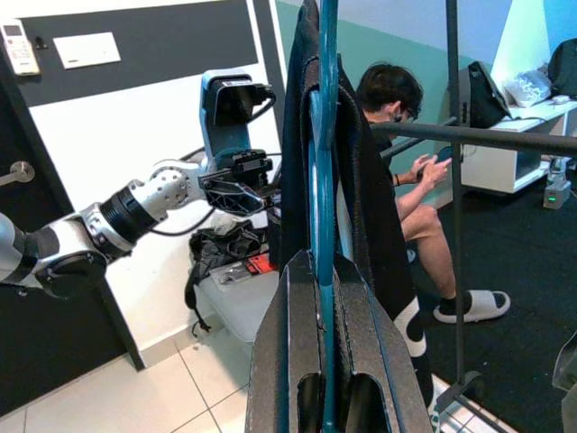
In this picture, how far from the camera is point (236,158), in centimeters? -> 34.6
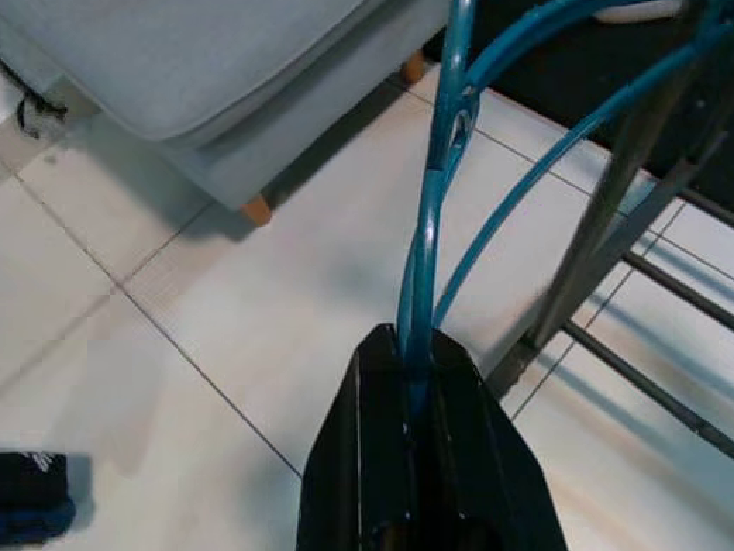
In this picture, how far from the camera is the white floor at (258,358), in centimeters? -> 80.5
